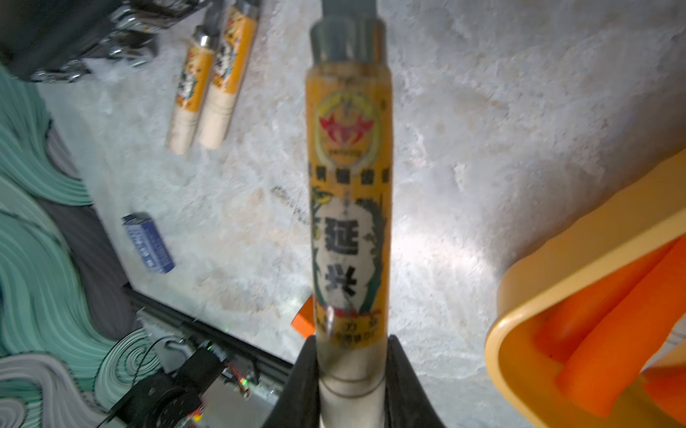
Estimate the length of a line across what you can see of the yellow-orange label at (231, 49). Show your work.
True size ≈ 2.6 cm
Opposite edges: (219, 46), (248, 54)
Size in the image = √((248 - 219)² + (54 - 46)²) = 30 px
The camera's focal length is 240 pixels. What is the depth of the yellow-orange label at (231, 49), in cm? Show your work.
Depth = focal length · true size / size in the image = 240 · 2.6 / 30 = 20.8 cm
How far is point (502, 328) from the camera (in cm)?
14.0
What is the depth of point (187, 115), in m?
0.259
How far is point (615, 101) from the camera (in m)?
0.138
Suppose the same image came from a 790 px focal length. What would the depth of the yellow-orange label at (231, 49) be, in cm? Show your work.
Depth = focal length · true size / size in the image = 790 · 2.6 / 30 = 68.5 cm
